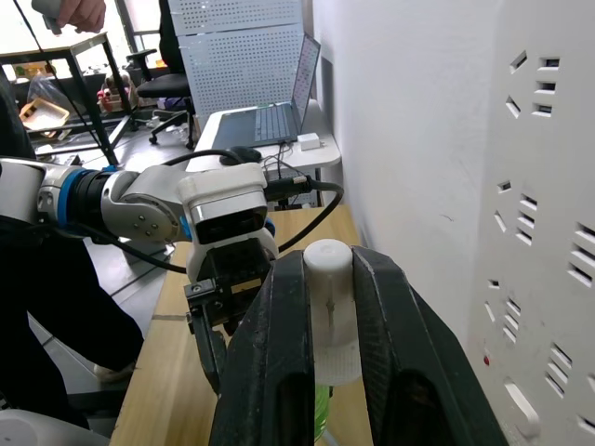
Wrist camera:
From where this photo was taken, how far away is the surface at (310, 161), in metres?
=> I'd estimate 0.842 metres.
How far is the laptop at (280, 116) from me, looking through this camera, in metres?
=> Its depth is about 1.106 metres.
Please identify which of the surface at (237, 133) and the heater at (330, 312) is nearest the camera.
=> Going with the heater at (330, 312).
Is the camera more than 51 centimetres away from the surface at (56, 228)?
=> No.
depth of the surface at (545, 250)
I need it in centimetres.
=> Approximately 11.7 centimetres.
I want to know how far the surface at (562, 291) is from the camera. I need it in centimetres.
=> Roughly 11.3 centimetres.
